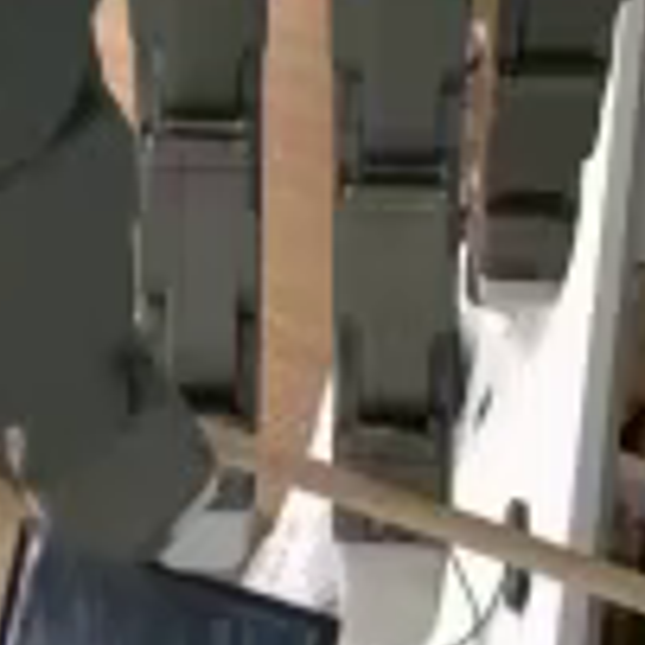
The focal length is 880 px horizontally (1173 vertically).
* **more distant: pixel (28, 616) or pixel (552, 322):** Pixel (28, 616)
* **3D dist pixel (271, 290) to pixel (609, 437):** 2103mm
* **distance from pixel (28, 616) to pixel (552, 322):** 555mm
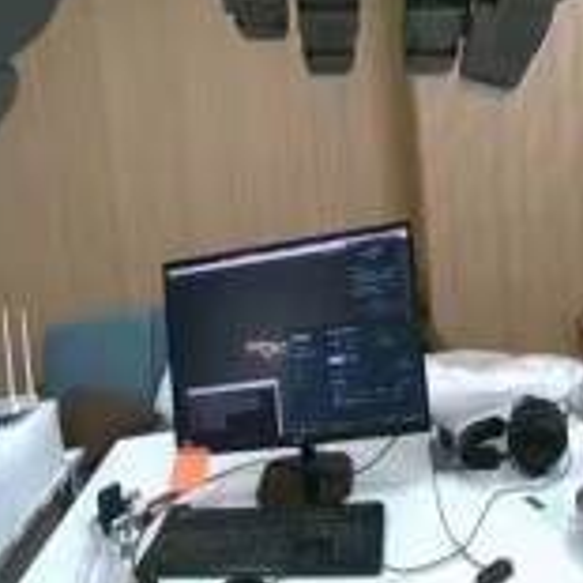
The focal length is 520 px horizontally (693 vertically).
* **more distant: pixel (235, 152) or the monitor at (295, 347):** Pixel (235, 152)
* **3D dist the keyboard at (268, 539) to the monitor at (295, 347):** 297mm
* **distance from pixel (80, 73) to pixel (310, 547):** 2517mm
